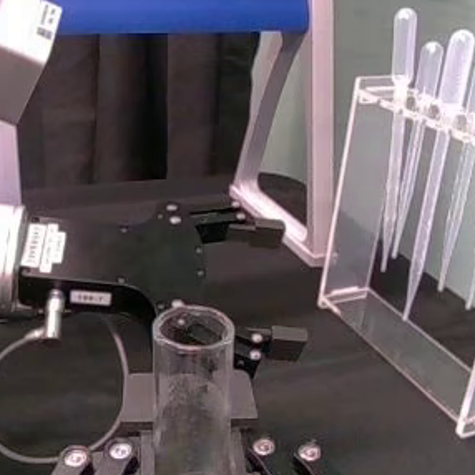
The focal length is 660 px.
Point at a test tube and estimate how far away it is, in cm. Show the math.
Location: (205, 464)
Endpoints: (156, 416), (230, 416)
Span in pixels = 230 − 156 = 74 px
True span ≈ 1.6 cm
Distance from the camera = focal length × true span / span in pixels = 660 × 1.6 / 74 = 14.3 cm
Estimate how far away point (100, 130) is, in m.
1.09
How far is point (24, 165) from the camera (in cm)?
118.2
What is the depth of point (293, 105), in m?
1.29
